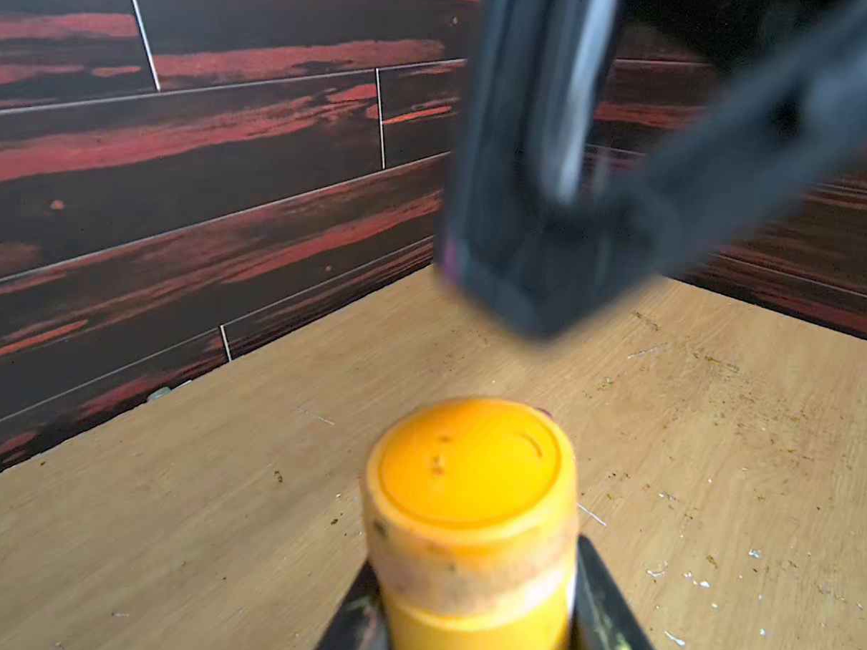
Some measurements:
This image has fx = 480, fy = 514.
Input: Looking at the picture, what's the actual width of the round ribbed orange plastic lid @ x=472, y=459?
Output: About 2.7 centimetres
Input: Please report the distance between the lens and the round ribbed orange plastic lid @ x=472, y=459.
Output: About 7.1 centimetres
